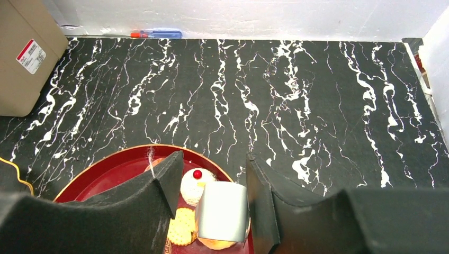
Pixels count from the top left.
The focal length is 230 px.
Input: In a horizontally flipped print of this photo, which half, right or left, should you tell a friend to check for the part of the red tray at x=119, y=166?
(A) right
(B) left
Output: (A)
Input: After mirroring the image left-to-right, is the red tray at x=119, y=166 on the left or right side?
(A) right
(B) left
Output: (A)
